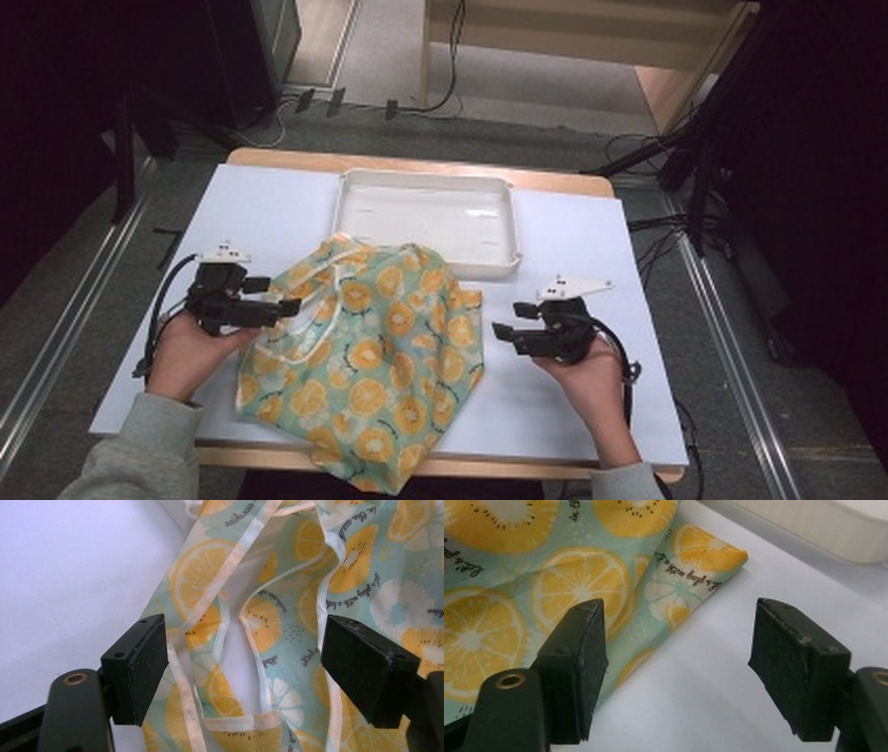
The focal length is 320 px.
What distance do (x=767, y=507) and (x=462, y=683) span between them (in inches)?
7.59

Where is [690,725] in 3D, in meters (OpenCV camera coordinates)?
(0.011, 0.045, 0.147)

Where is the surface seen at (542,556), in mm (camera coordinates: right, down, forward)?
(-65, -37, 165)

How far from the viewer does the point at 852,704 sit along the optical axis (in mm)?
70

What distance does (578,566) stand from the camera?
0.547 feet

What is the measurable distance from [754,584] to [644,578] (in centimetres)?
6.3

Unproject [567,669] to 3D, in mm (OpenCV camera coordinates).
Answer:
(-22, 10, 71)

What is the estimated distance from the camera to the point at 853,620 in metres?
0.162

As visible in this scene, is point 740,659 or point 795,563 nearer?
point 740,659

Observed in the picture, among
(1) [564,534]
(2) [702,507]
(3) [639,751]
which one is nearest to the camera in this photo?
(3) [639,751]

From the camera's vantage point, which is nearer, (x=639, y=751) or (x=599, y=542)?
(x=639, y=751)

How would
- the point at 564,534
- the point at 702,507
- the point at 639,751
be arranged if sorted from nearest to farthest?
the point at 639,751
the point at 564,534
the point at 702,507

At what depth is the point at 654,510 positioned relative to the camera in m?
0.173

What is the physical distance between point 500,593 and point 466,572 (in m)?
0.018

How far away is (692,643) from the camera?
6.54 inches

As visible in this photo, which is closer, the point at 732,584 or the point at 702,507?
the point at 732,584

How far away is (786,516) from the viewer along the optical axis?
18.4 cm

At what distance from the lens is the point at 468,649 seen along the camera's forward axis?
0.515ft

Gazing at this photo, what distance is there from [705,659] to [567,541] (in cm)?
9.6

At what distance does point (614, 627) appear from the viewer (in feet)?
0.538

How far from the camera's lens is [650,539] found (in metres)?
0.170
